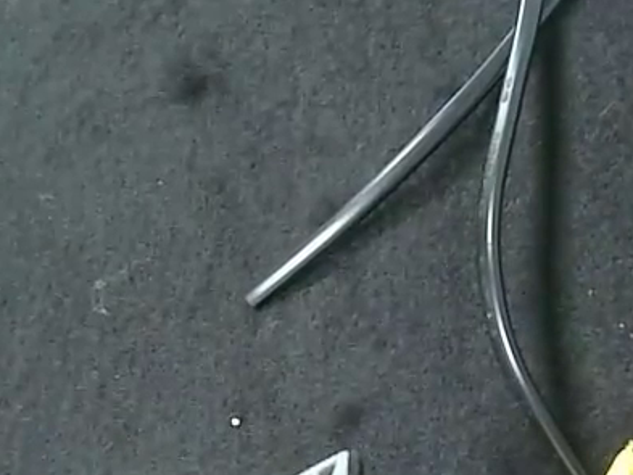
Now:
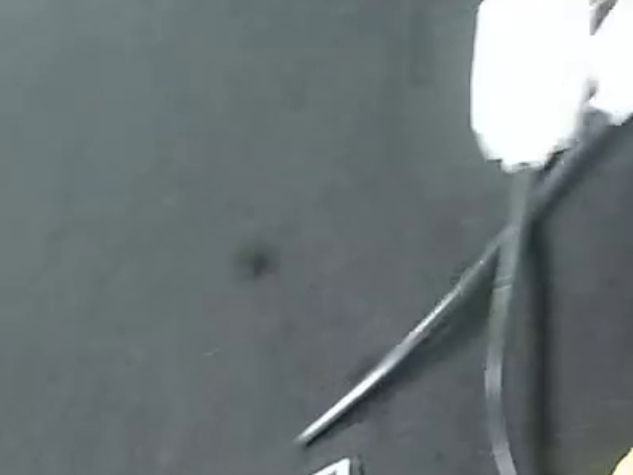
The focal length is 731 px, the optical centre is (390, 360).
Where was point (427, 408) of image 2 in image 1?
[404, 264]
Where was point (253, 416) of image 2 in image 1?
[190, 274]
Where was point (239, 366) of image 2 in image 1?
[173, 212]
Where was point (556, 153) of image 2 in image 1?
out of view
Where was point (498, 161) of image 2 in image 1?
out of view
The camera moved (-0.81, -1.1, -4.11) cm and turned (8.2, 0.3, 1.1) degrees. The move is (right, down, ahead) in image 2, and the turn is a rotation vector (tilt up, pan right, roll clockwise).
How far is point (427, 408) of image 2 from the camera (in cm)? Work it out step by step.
In image 1: (404, 264)
Lens distortion: small
With the camera's turn undone = (404, 264) rotated by (-8.2, -0.3, -1.1) degrees = (399, 369)
Parallax in y = 369 - 408 = -39 px
Pixels from centre = 369 - 360 = 9 px
Depth = (focal length × move down - pixels from centre × move ahead) / parallax = (731 × (-1.1) - 9 × (-4.11)) / (-39) = (-804.1 - (-36.99)) / (-39) = -767.11 / (-39) = 19.7 cm
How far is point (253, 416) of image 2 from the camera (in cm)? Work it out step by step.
In image 1: (190, 274)
Lens distortion: small
With the camera's turn undone = (190, 274) rotated by (-8.2, -0.3, -1.1) degrees = (187, 383)
Parallax in x = 187 - 253 = -66 px
Pixels from centre = 187 - 390 = -203 px
Depth = (focal length × move right - pixels from centre × move ahead) / parallax = (731 × (-0.81) - (-203) × (-4.11)) / (-66) = (-592.11 - 834.33) / (-66) = -1426.44 / (-66) = 21.6 cm
